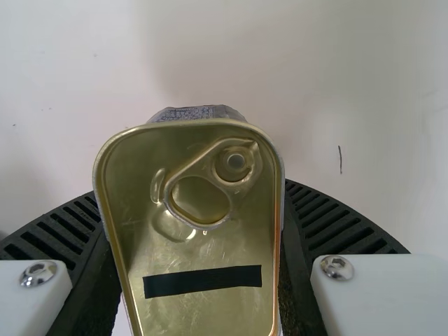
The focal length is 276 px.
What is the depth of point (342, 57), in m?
0.18
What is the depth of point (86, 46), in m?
0.16
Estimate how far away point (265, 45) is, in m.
0.17
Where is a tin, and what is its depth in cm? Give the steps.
Pixel: (227, 245)
Endpoints: (103, 227), (280, 227)
Size in the image = 280 - 103 = 177 px
Actual size ≈ 5.3 cm
Depth = focal length · actual size / size in the image = 276 · 5.3 / 177 = 8.3 cm
